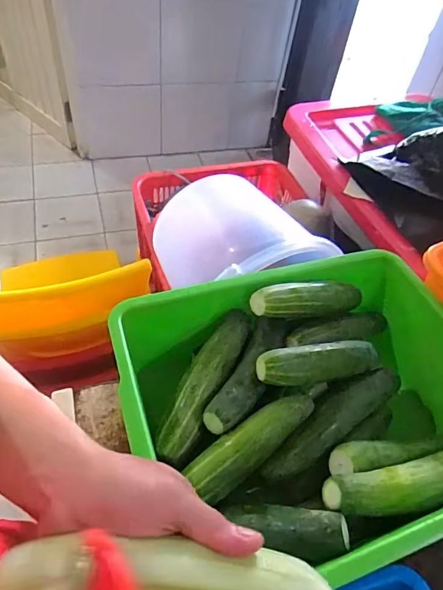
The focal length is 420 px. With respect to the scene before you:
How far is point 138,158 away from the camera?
2.387 meters

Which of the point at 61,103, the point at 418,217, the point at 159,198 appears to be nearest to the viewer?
the point at 418,217

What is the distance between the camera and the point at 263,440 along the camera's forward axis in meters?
0.419

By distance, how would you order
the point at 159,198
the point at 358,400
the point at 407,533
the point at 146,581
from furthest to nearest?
the point at 159,198 > the point at 358,400 > the point at 407,533 > the point at 146,581

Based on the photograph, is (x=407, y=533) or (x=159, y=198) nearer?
(x=407, y=533)

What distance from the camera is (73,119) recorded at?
2133mm

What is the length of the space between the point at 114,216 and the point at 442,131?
141.2 centimetres

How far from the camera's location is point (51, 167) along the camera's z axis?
210.4cm

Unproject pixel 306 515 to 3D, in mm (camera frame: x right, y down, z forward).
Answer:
(75, 195, 370)

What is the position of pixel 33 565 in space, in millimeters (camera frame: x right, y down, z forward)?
(-96, 137, 213)

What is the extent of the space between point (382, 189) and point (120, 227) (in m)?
1.304

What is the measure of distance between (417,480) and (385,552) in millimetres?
84

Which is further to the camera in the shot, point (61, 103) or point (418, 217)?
point (61, 103)

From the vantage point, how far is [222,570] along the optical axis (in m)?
0.226

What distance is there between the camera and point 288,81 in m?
2.378

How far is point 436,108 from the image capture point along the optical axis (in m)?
1.142

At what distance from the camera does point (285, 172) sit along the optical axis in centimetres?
114.8

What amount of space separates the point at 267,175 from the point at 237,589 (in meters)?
1.052

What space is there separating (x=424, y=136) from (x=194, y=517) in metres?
0.973

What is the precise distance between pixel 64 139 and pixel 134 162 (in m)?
0.381

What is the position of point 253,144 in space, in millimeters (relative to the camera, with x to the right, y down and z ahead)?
(197, -927, 2589)

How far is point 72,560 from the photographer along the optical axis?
0.215 metres

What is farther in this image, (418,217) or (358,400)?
(418,217)
